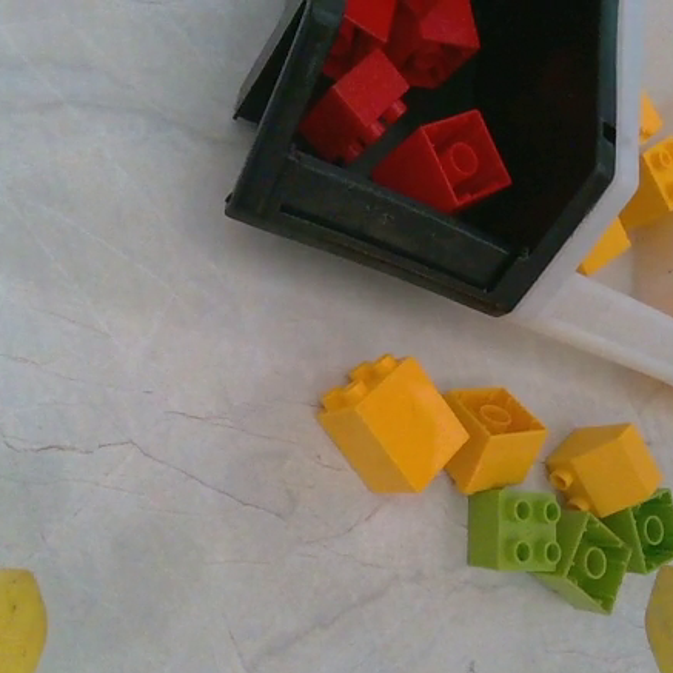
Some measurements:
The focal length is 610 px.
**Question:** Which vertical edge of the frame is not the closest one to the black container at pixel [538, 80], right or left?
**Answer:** left

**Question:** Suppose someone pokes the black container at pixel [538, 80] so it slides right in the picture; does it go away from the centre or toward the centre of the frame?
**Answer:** away from the centre

